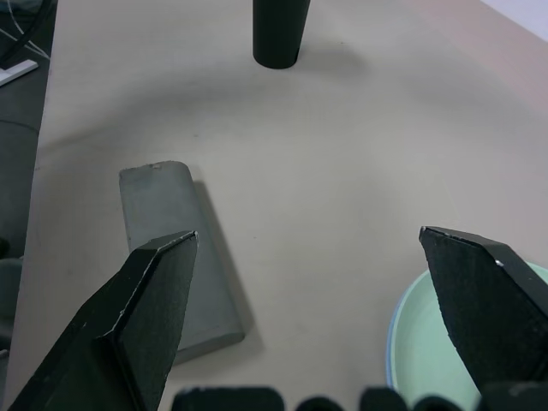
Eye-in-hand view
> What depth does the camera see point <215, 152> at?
0.313 metres
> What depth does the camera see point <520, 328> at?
0.065 metres
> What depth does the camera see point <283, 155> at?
0.321 metres
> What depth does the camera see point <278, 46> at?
0.398 metres
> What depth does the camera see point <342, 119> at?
0.367 metres
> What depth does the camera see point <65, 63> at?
0.380 metres
